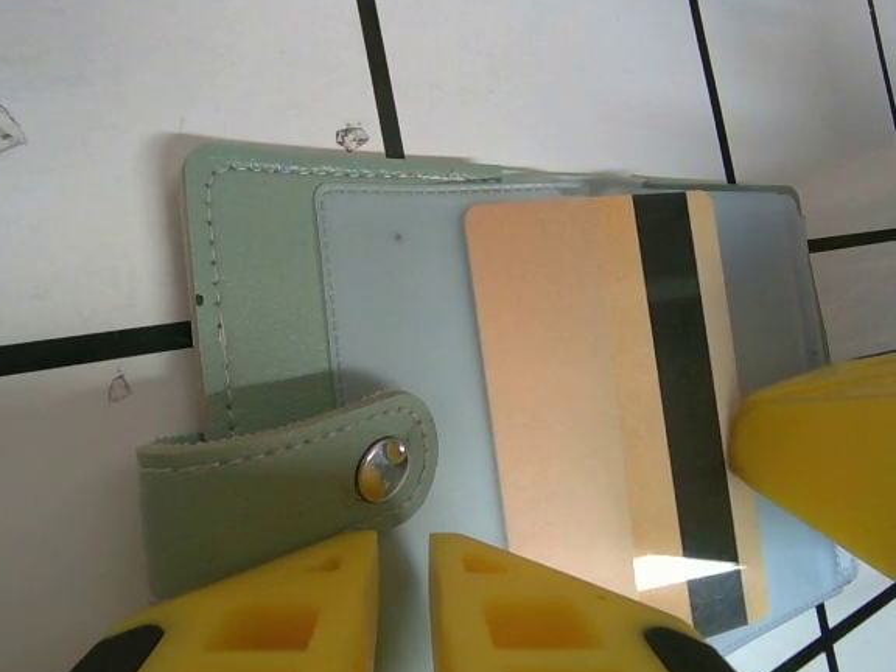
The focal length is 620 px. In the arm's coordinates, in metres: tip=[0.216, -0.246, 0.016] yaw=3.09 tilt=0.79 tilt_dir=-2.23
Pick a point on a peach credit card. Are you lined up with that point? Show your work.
Peach credit card: pixel (571, 395)
Going straight down, the gripper lands at: (399, 558)
Offset right in the image ≈ 0.034 m
Offset up in the image ≈ 0.026 m
Image right, in the arm's axes = (cos(yaw), sin(yaw)) = (cos(3.09), sin(3.09)) = (-0.999, 0.052)
Image up, in the arm's axes = (-sin(yaw), cos(yaw)) = (-0.052, -0.999)
Move = offset right * image right + offset up * image up = 0.034 * (-0.999, 0.052) + 0.026 * (-0.052, -0.999) = (-0.035, -0.024) m
Target = tip + move = (0.216, -0.246) + (-0.035, -0.024) = (0.181, -0.270) m
Distance to move = sqrt((-0.035)^2 + (-0.024)^2) = 0.042 m
Lined up (within 0.02 m)? 0.042 >= 0.02, so no
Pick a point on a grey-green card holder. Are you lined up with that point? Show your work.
Grey-green card holder: pixel (266, 271)
Going straight down, the gripper lands at: (399, 558)
Offset right in the image ≈ -0.022 m
Offset up in the image ≈ 0.043 m
Image right, in the arm's axes = (cos(yaw), sin(yaw)) = (cos(3.09), sin(3.09)) = (-0.999, 0.052)
Image up, in the arm's axes = (-sin(yaw), cos(yaw)) = (-0.052, -0.999)
Move = offset right * image right + offset up * image up = -0.022 * (-0.999, 0.052) + 0.043 * (-0.052, -0.999) = (0.020, -0.044) m
Target = tip + move = (0.216, -0.246) + (0.020, -0.044) = (0.236, -0.290) m
Distance to move = sqrt(0.020^2 + (-0.044)^2) = 0.048 m
Lined up (within 0.02 m)? 0.048 >= 0.02, so no
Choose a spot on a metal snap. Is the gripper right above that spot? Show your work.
Metal snap: pixel (386, 469)
Going straight down, the gripper lands at: (399, 558)
Offset right in the image ≈ -0.006 m
Offset up in the image ≈ 0.014 m
Image right, in the arm's axes = (cos(yaw), sin(yaw)) = (cos(3.09), sin(3.09)) = (-0.999, 0.052)
Image up, in the arm's axes = (-sin(yaw), cos(yaw)) = (-0.052, -0.999)
Move = offset right * image right + offset up * image up = -0.006 * (-0.999, 0.052) + 0.014 * (-0.052, -0.999) = (0.005, -0.014) m
Target = tip + move = (0.216, -0.246) + (0.005, -0.014) = (0.221, -0.260) m
Distance to move = sqrt(0.005^2 + (-0.014)^2) = 0.015 m
Lined up (within 0.02 m)? 0.015 < 0.02, so yes
